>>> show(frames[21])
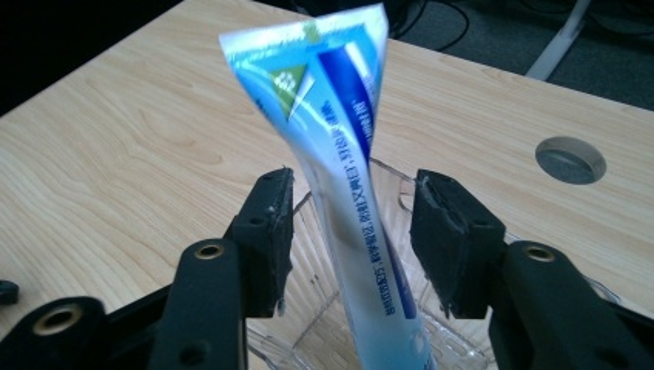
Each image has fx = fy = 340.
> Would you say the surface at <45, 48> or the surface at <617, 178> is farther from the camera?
The surface at <45, 48>.
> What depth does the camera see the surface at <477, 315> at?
0.08 meters.
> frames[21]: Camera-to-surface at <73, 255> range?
0.27 meters.
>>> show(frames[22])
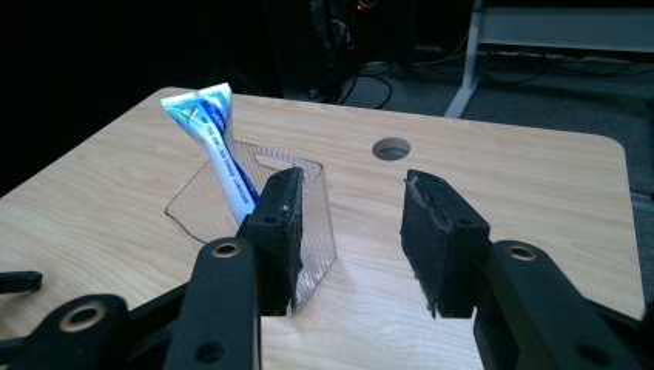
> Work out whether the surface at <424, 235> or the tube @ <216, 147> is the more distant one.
The tube @ <216, 147>.
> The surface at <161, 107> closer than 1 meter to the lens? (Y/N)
Y.
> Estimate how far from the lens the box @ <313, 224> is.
0.27 meters.
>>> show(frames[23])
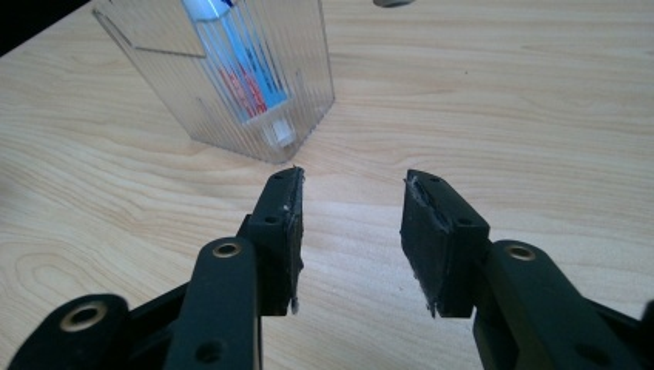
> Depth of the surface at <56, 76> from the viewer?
0.41 meters.
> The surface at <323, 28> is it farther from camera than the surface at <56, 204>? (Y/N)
N.
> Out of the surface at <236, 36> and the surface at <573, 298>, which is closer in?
The surface at <573, 298>.
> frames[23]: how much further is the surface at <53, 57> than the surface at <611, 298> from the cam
0.30 meters.
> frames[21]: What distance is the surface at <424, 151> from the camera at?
0.29 meters.
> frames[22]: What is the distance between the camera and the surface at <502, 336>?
0.07 meters.
